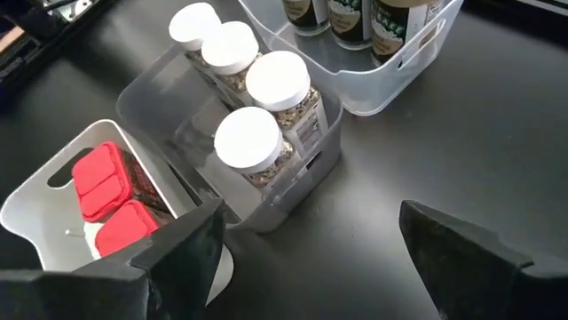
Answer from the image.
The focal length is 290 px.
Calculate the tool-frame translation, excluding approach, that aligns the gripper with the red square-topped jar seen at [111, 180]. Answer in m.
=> Left 0.163 m, down 0.047 m
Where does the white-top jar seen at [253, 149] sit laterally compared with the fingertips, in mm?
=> Left 33 mm
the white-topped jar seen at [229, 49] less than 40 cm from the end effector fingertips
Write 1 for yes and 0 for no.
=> 1
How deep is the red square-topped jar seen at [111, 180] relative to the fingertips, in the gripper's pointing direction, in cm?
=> Roughly 13.3 cm
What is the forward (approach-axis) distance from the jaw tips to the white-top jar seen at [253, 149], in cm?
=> Roughly 8.8 cm
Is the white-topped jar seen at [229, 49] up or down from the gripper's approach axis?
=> Up
